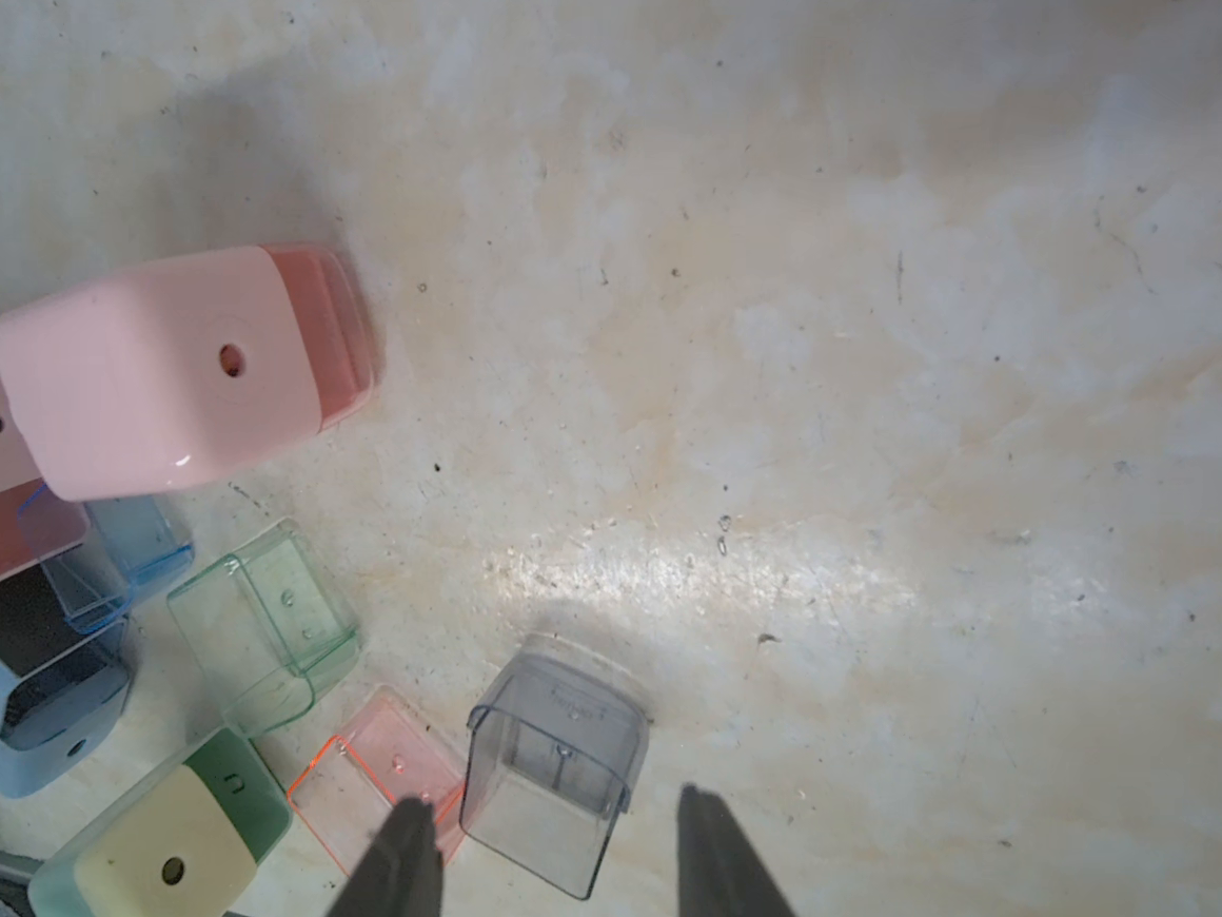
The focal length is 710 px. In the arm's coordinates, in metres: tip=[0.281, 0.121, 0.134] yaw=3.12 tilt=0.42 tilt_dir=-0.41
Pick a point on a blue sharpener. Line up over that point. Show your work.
Blue sharpener: pixel (25, 701)
Where the gripper would land: (732, 470)
Error right in the picture ≈ -0.286 m
Error up in the picture ≈ -0.130 m
Picture right, in the arm's axes = (cos(yaw), sin(yaw)) = (cos(3.12), sin(3.12)) = (-1.000, 0.022)
Picture up, in the arm's axes = (-sin(yaw), cos(yaw)) = (-0.022, -1.000)
Move = error right × picture right + error up × picture up = -0.286 × (-1.000, 0.022) + (-0.130) × (-0.022, -1.000) = (0.289, 0.124) m
Target = tip + move = (0.281, 0.121) + (0.289, 0.124) = (0.570, 0.245) m
Distance to move = √(0.289² + 0.124²) = 0.314 m
Lined up before the move (within 0.02 m)? 0.314 ≥ 0.02, so no
